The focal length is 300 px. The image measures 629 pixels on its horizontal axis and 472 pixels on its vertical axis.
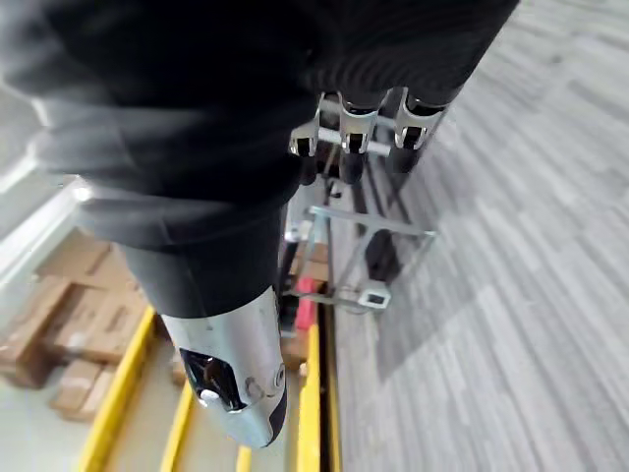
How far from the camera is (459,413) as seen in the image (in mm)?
1017

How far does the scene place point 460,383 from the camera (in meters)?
1.038

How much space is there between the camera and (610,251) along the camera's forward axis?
2.215 ft

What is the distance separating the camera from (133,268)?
69mm

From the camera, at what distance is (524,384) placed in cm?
81.2

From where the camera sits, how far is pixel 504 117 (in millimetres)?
1078

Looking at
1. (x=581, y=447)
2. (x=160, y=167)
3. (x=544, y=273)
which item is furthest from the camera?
(x=544, y=273)

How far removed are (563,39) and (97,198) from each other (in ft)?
4.337

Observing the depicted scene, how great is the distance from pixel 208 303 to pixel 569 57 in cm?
125.7

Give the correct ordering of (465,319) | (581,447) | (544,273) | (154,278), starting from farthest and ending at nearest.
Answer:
1. (465,319)
2. (544,273)
3. (581,447)
4. (154,278)

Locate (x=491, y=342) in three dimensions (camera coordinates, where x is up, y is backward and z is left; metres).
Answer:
(-0.303, -0.942, -0.582)

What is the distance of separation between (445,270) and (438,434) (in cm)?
60.7

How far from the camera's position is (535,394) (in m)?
0.780

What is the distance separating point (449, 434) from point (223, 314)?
1260mm

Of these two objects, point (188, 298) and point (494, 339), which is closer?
point (188, 298)

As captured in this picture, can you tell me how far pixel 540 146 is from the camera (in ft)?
2.994

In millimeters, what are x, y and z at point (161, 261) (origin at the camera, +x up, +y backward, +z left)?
(-3, -67, 32)

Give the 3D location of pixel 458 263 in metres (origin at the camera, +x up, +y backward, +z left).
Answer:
(-0.065, -1.163, -0.589)

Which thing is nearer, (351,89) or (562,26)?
(351,89)

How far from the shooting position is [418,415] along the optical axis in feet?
4.008

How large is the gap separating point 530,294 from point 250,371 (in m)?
0.972

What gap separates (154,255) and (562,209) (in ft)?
3.403

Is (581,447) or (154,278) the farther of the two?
(581,447)
